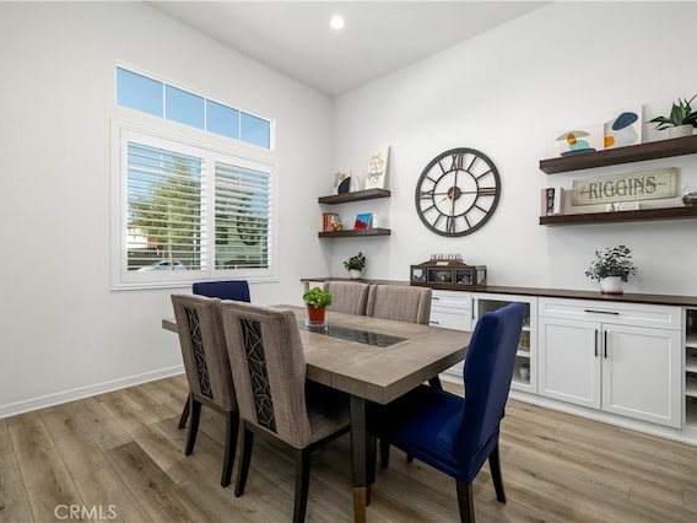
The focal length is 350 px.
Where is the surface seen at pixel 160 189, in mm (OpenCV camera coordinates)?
(-1816, -689, 3353)

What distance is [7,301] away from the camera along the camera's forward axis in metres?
2.52

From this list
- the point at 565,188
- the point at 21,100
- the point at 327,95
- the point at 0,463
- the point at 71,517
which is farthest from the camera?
the point at 327,95

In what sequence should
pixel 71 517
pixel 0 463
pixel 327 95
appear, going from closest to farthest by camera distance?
pixel 71 517
pixel 0 463
pixel 327 95

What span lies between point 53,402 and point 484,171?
4312 millimetres

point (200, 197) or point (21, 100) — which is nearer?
point (21, 100)

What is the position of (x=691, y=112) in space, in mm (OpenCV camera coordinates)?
(2481, -1080, 2641)

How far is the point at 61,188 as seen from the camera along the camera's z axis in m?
2.75

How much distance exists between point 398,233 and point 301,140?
180cm

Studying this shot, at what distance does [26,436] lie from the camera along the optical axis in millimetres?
2255

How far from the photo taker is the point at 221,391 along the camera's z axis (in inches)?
73.3

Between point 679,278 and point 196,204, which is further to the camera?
point 196,204

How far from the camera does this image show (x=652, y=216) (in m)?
2.63

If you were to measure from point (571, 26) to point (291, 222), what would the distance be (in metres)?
3.42

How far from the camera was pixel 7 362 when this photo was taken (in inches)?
99.5

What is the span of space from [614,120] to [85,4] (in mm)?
4430

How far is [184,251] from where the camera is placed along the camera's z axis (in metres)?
3.56

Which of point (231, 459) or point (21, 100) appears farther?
point (21, 100)

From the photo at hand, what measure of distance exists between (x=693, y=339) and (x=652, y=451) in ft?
2.64

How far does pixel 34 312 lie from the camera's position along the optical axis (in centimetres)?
263

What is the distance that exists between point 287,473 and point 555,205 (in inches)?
115

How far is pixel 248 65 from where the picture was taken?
4.08 meters

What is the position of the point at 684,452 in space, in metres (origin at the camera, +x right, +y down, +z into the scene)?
(2.06, 1.17, 2.24)
